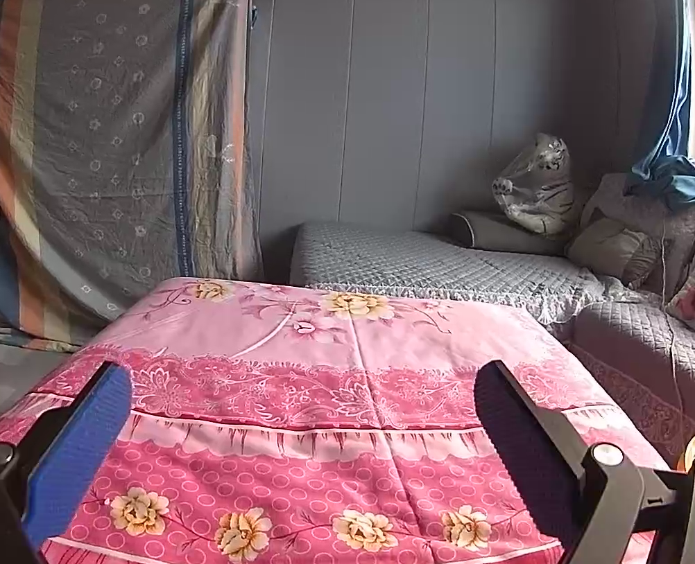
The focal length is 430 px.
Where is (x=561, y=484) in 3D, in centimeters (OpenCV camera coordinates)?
(4.4, 4.2, 7.2)

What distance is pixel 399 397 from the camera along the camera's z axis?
0.49 metres

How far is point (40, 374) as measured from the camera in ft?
4.11

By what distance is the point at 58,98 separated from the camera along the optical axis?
127.2cm

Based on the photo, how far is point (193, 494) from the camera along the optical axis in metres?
0.30

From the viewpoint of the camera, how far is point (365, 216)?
2.15m

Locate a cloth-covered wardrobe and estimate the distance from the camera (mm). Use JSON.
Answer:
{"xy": [83, 153], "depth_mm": 1358}

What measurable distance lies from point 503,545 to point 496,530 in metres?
0.02

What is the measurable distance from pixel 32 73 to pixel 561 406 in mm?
1959

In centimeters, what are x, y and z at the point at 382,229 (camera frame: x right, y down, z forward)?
(17.4, -25.7, 209.5)

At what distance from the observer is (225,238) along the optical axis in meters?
1.56

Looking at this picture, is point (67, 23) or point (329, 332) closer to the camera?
point (329, 332)

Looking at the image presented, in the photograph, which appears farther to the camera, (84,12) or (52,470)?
(84,12)

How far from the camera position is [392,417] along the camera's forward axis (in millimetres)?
450

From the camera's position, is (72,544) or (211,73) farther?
(211,73)

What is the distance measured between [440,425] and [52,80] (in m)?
1.76

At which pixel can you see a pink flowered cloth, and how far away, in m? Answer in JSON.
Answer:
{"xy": [325, 402], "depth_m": 0.466}

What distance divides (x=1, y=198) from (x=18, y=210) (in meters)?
0.10

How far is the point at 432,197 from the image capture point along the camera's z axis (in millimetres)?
2166
